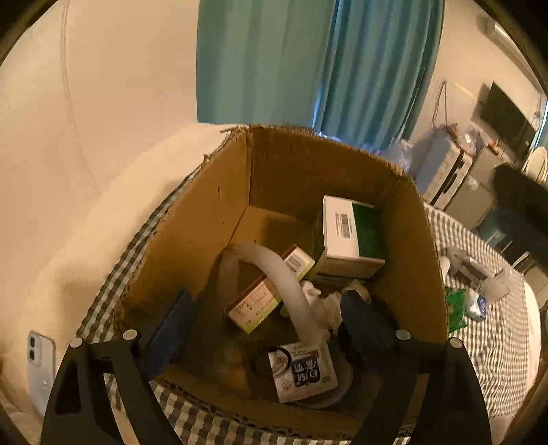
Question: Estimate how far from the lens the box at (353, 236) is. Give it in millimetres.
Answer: 221 mm

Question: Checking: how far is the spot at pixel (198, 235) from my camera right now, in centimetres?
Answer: 18.9 cm

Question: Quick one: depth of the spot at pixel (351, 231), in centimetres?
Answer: 22.5 cm

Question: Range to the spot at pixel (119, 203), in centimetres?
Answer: 31.2 cm

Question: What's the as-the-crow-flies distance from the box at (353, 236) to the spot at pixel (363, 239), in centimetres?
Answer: 1.3 cm

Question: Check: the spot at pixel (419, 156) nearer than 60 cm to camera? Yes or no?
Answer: no

